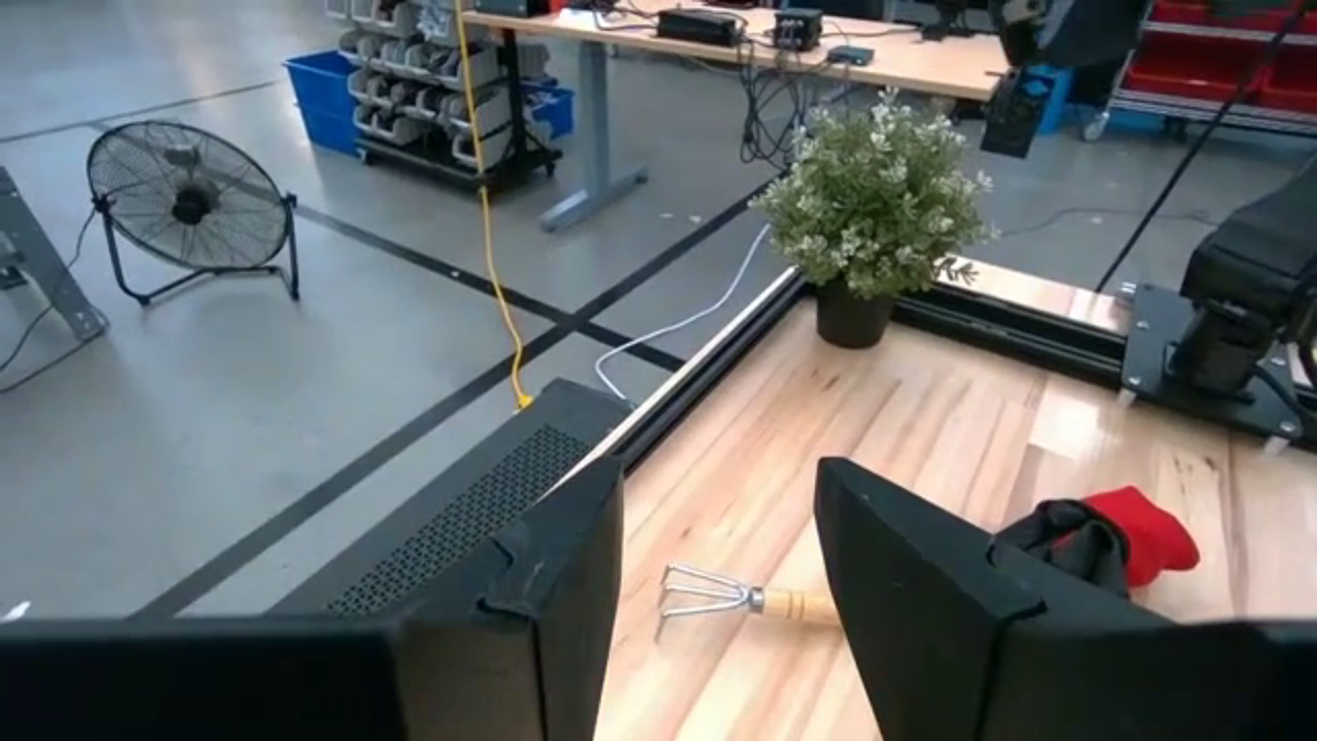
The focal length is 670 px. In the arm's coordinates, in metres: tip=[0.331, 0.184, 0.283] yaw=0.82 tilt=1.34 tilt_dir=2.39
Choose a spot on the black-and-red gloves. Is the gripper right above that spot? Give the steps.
Black-and-red gloves: at (1104, 538)
Going straight down, the gripper lands: below the picture
Gap right in the picture ≈ 0.254 m
Gap up in the picture ≈ 0.198 m
Picture right, in the arm's axes = (cos(yaw), sin(yaw)) = (cos(0.82), sin(0.82)) = (0.682, 0.731)
Picture up, in the arm's axes = (-sin(yaw), cos(yaw)) = (-0.731, 0.682)
Move = gap right × picture right + gap up × picture up = 0.254 × (0.682, 0.731) + 0.198 × (-0.731, 0.682) = (0.028, 0.321) m
New position = tip + move = (0.331, 0.184) + (0.028, 0.321) = (0.359, 0.505) m
Distance to move = √(0.028² + 0.321²) = 0.322 m
Lined up (within 0.02 m)? 0.322 ≥ 0.02, so no
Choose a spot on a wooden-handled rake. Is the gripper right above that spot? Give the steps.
Wooden-handled rake: at (735, 600)
Going straight down, the gripper lands: below the picture
Gap right in the picture ≈ 0.036 m
Gap up in the picture ≈ 0.184 m
Picture right, in the arm's axes = (cos(yaw), sin(yaw)) = (cos(0.82), sin(0.82)) = (0.682, 0.731)
Picture up, in the arm's axes = (-sin(yaw), cos(yaw)) = (-0.731, 0.682)
Move = gap right × picture right + gap up × picture up = 0.036 × (0.682, 0.731) + 0.184 × (-0.731, 0.682) = (-0.110, 0.152) m
New position = tip + move = (0.331, 0.184) + (-0.110, 0.152) = (0.221, 0.336) m
Distance to move = √((-0.110)² + 0.152²) = 0.188 m
Lined up (within 0.02 m)? 0.188 ≥ 0.02, so no
